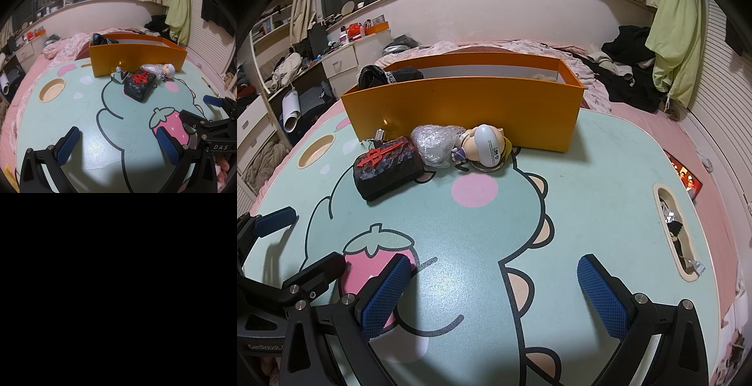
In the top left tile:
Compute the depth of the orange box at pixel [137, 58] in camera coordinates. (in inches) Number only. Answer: 6.5
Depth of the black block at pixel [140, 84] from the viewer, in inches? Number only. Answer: 5.1
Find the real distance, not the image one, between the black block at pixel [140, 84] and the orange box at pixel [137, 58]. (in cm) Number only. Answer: 7.0
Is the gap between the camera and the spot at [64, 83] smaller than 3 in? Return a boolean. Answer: False
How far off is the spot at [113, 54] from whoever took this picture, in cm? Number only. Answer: 14.8
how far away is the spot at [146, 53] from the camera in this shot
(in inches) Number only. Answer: 6.2
